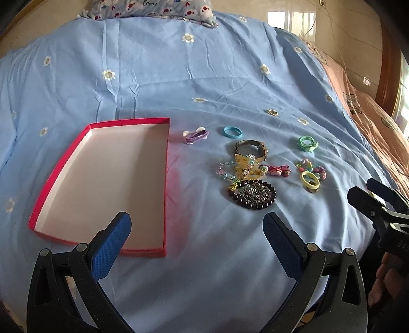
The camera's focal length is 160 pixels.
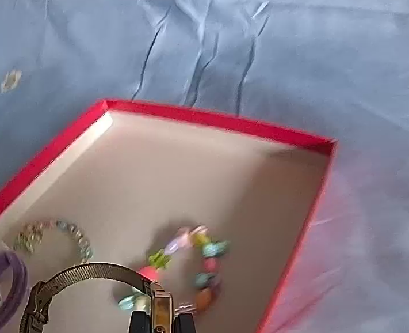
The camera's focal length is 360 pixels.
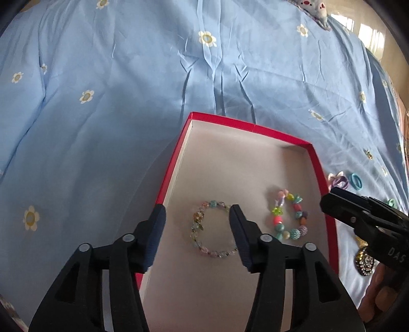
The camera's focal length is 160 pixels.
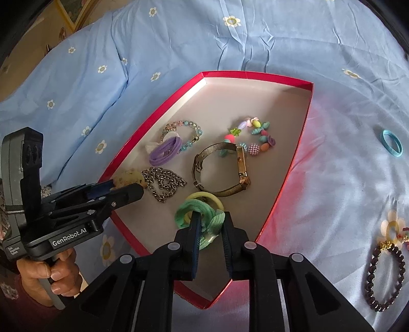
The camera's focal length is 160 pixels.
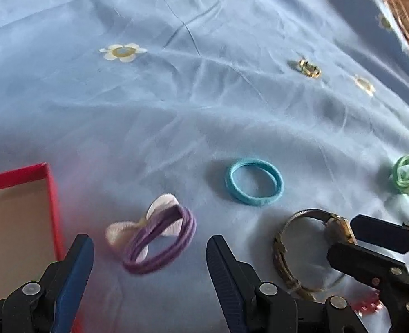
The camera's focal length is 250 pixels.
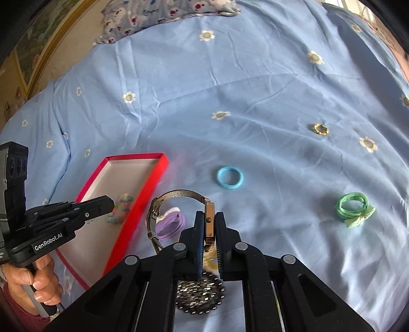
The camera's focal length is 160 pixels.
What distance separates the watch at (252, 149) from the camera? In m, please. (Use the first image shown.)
0.290 m

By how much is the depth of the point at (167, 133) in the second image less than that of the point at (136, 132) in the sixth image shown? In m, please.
0.162 m

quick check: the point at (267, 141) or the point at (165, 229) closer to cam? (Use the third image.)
the point at (165, 229)

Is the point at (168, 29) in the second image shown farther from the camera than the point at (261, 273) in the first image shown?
yes

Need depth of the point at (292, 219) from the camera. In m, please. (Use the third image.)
0.158 m

